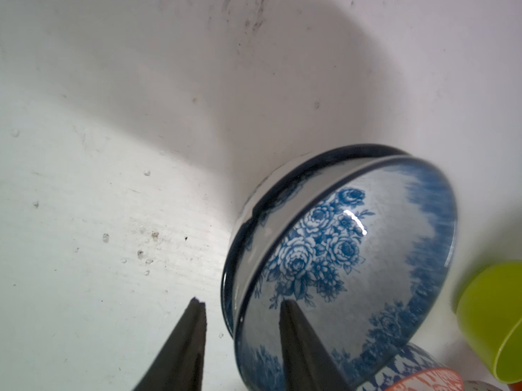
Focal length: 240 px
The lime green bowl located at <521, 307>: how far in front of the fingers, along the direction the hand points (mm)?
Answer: roughly 64 mm
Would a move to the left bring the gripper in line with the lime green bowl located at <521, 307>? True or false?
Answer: false
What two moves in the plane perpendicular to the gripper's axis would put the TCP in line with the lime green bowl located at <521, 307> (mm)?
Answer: 225 mm right, then 87 mm down
